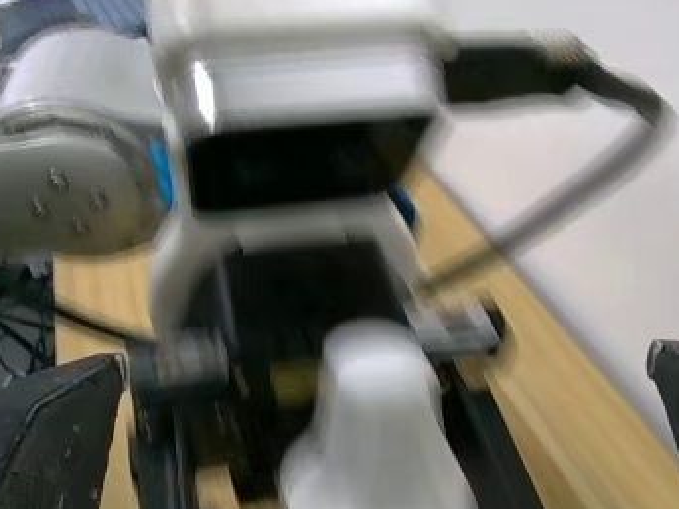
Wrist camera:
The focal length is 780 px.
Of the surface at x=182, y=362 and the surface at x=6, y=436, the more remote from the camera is the surface at x=182, y=362.
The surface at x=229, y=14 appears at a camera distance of 11.1 cm.
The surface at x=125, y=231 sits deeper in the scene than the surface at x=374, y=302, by 7.7 cm.
